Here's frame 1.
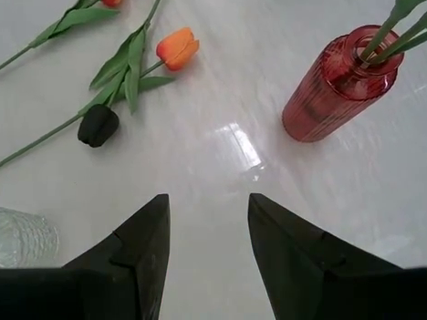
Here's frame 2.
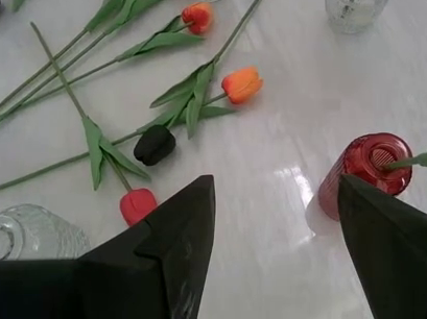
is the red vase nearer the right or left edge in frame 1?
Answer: right
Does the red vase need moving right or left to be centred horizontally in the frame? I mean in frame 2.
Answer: left
